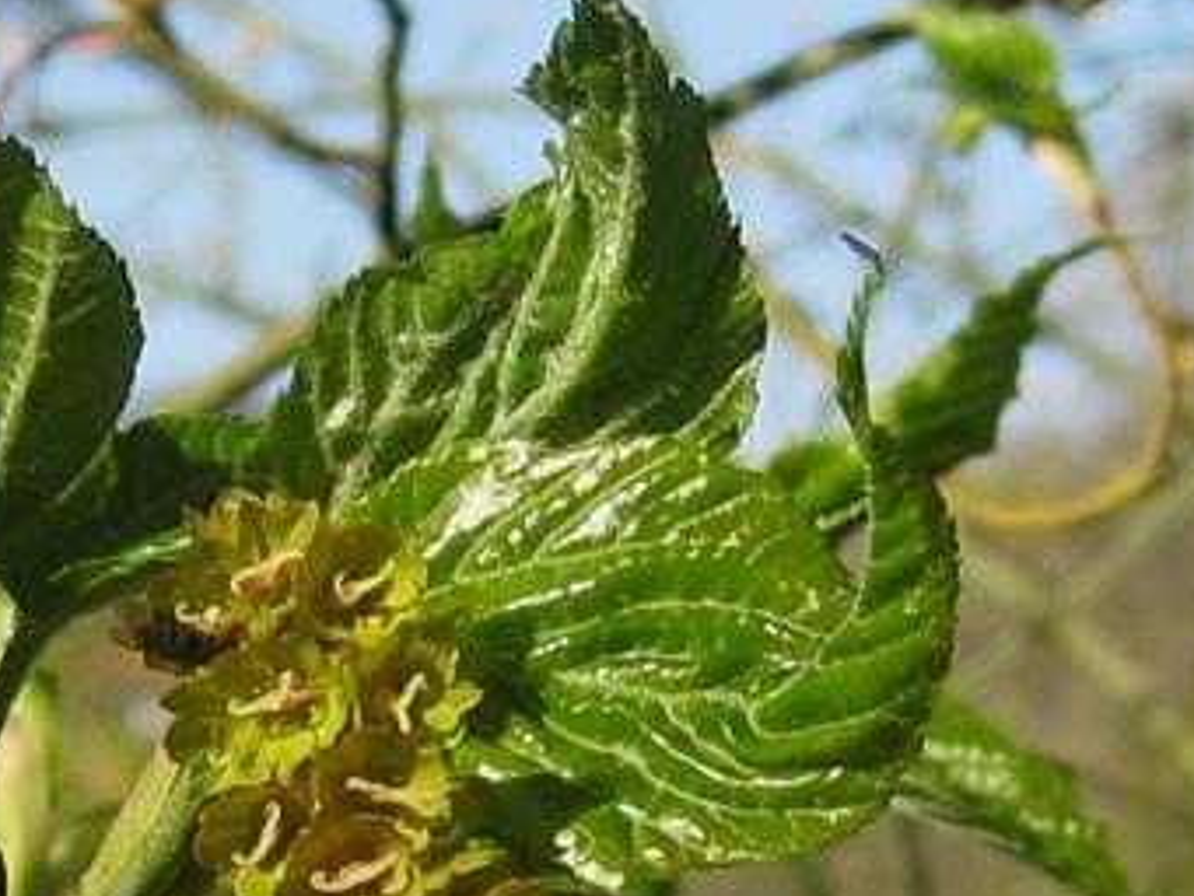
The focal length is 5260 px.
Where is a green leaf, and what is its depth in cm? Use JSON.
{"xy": [547, 278], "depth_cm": 37.4}
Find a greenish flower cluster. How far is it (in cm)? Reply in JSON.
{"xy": [383, 869], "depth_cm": 35.8}
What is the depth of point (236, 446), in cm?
37.9
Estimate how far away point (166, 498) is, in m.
0.378
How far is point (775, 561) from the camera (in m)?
0.366
